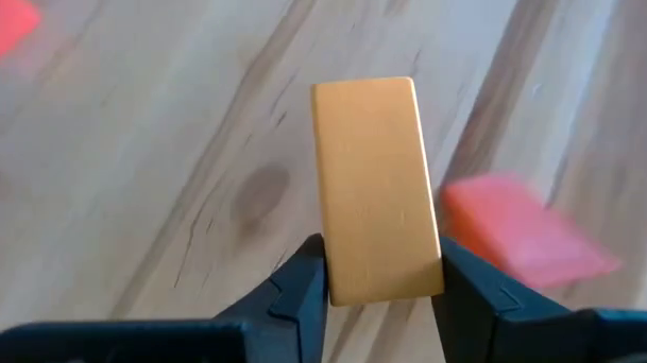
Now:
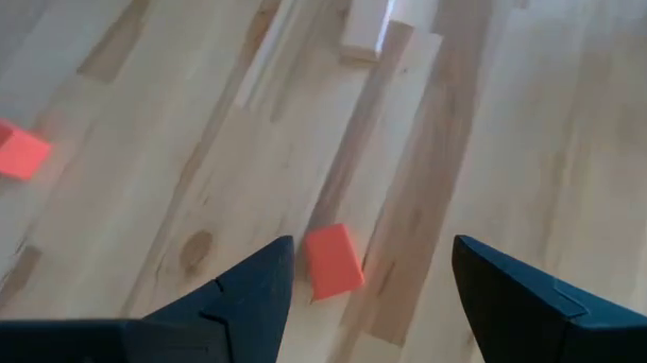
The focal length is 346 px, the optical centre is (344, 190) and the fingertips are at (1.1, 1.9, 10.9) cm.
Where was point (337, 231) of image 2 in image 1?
[506, 183]
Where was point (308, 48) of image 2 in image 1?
out of view
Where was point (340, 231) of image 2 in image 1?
[511, 184]
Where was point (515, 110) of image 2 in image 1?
out of view
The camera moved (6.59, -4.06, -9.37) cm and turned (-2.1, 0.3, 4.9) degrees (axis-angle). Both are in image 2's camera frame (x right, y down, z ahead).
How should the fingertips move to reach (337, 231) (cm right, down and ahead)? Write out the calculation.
Match in image 1: (506, 183)
Lens distortion: small
Without the rotation = (506, 183) rotated by (2.1, -0.3, -4.9) degrees = (502, 157)
Parallax in x = 502 - 337 = 165 px
Pixels from centre = 502 - 344 = 158 px
Depth = (focal length * move right - pixels from centre * move ahead) / parallax = (346 * 6.59 - 158 * (-9.37)) / 165 = (2280.14 - (-1480.46)) / 165 = 3760.6 / 165 = 22.8 cm
Right of the camera = (x - centre x) * depth / focal length = (337 - 344) * 22.8 / 346 = -0.5 cm
Down from the camera = (y - centre y) * depth / focal length = (231 - 190) * 22.8 / 346 = 2.7 cm
Offset = (right, down, depth) - fingertips = (-0.5, 2.7, 22.8) - (1.1, 1.9, 10.9) = (-1.6, 0.8, 11.9) cm
Between the fingers? no
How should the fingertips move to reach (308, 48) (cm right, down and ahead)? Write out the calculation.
Match in image 1: out of view, so can't triangulate
Estimated depth: about 26.7 cm
Right of the camera = (x - centre x) * depth / focal length = (308 - 344) * 26.7 / 346 = -2.8 cm
Down from the camera = (y - centre y) * depth / focal length = (48 - 190) * 26.7 / 346 = -11.0 cm
Offset = (right, down, depth) - fingertips = (-2.8, -11.0, 26.7) - (1.1, 1.9, 10.9) = (-3.9, -12.9, 15.8) cm
Between the fingers? no
